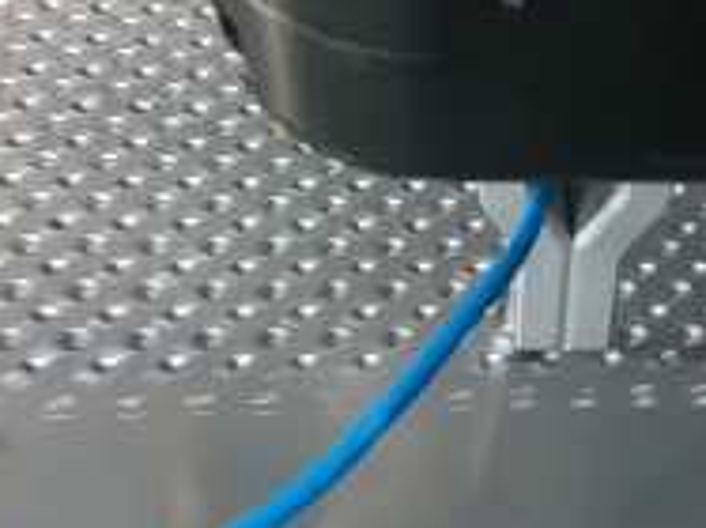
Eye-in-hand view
What distance is the surface at (251, 401) from the camera at in m? A rough figure will do.
0.35 metres
What distance is the surface at (704, 330) from the camera at in m? A rough figure will do.
0.38 metres
What distance is the surface at (685, 209) from the camera at in m? A rough figure will do.
0.42 metres
What distance is the surface at (454, 382) from the camera at in m? A rough figure will do.
0.36 metres
What distance is the surface at (58, 171) from the camera at in m? A rough figure will do.
0.42 metres
